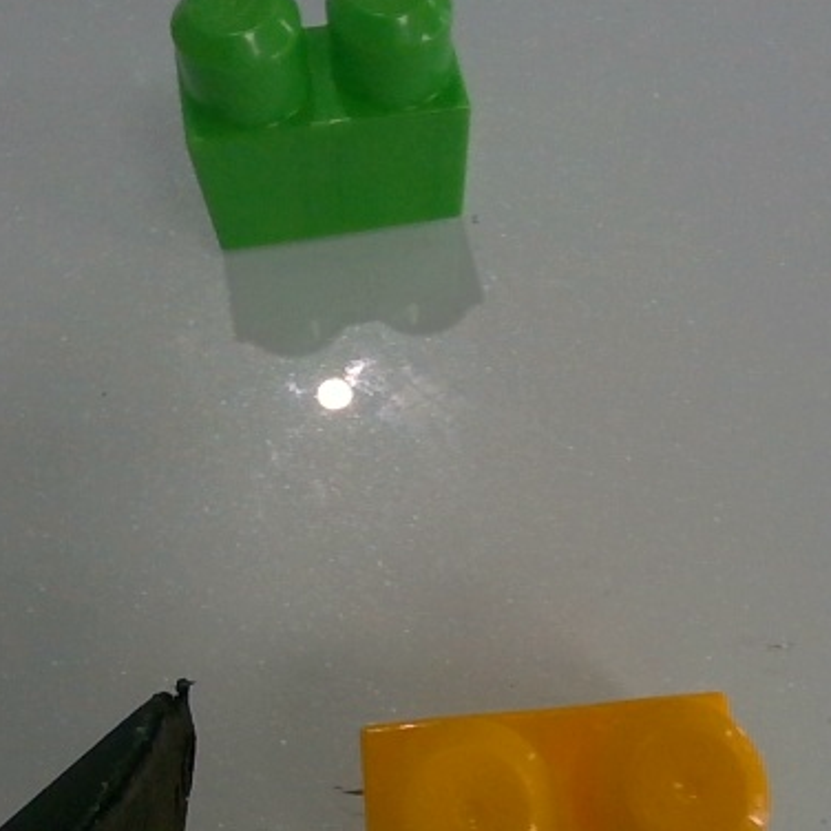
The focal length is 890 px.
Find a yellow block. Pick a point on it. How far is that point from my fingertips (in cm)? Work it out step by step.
Where the fingertips would meet: pixel (526, 678), depth: about 10.2 cm
Yellow block: pixel (564, 807), depth: about 13.4 cm
Ahead = object depth - fingertip depth = 13.4 - 10.2 = 3.2 cm
Right of the fingertips: about 0.9 cm
Down from the fingertips: about 2.7 cm
Distance = sqrt(ahead^2 + right^2 + down^2) = sqrt(3.2^2 + 0.9^2 + 2.7^2) = 4.3 cm
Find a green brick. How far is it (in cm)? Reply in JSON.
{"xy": [323, 104], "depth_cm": 19.4}
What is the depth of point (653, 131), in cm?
25.0
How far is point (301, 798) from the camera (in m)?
0.179
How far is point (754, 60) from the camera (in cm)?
26.3
